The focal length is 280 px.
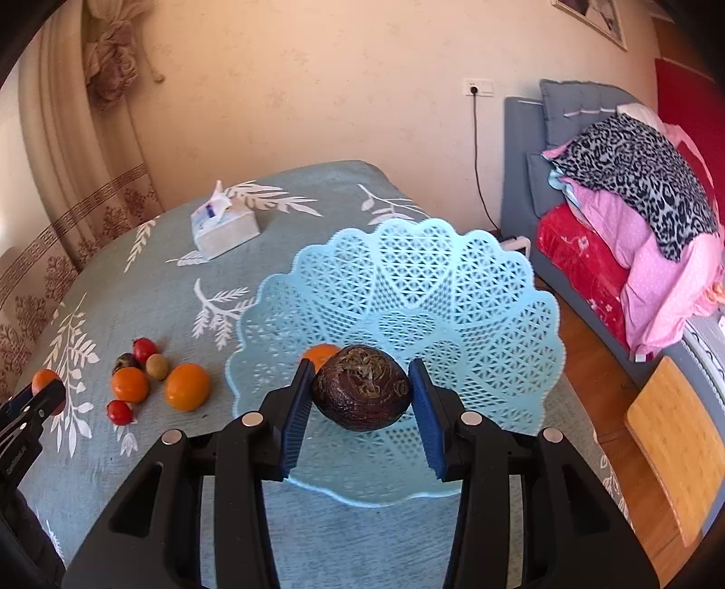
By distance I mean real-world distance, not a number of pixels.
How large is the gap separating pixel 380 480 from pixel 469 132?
144.2 centimetres

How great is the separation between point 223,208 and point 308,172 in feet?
0.733

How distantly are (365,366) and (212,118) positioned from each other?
120.2cm

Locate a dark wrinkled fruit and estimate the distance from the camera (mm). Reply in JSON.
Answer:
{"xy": [361, 388], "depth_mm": 102}

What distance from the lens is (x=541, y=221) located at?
43.76 inches

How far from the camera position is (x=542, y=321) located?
14.7cm

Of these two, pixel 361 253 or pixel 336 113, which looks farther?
pixel 336 113

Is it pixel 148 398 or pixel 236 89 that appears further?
pixel 236 89

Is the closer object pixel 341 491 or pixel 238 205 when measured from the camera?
pixel 341 491

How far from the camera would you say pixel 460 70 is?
2.953ft

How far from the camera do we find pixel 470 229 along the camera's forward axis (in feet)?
4.850

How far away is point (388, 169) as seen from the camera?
116.7 cm

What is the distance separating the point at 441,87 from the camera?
95.4 cm

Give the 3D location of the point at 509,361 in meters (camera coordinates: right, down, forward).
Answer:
(0.099, 0.042, 0.162)

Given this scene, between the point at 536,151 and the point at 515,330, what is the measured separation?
4.662 ft

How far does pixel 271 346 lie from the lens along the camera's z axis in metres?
0.201

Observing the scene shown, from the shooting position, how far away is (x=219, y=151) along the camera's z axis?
930 millimetres

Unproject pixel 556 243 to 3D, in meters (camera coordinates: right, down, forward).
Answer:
(0.907, -0.248, 1.033)
